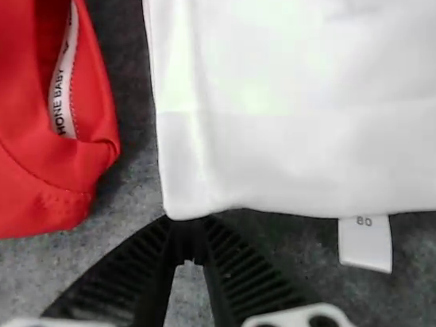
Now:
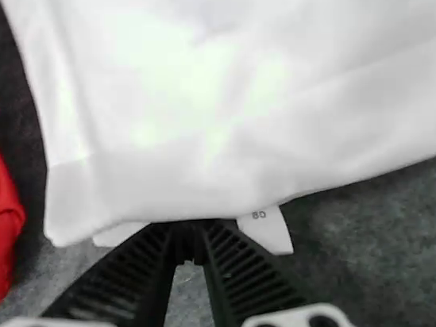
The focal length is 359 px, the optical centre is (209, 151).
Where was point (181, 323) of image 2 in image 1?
hidden
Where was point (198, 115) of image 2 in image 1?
[320, 93]
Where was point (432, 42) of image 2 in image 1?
out of view
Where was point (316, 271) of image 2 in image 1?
[402, 284]
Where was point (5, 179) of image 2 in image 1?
[110, 109]
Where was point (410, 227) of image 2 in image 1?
out of view
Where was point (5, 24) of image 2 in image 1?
out of view
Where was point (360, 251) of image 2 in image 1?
out of view
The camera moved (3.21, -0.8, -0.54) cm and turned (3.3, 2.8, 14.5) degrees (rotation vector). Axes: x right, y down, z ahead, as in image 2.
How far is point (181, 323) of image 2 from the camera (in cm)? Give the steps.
Same point in image 1: hidden, so can't triangulate
Depth ≈ 13.7 cm
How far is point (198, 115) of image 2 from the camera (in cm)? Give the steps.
Same point in image 1: (320, 93)
Lens distortion: small
Corrected for the turn = (320, 93) rotated by (-3.3, -2.8, -14.5) degrees = (285, 91)
Shift in x = 285 - 198 = 87 px
Pixels from centre = 285 - 209 = 76 px
Depth = (focal length * move right - pixels from centre * move ahead) / shift = (359 * 3.21 - 76 * (-0.54)) / 87 = (1152.39 - (-41.04)) / 87 = 1193.43 / 87 = 13.7 cm
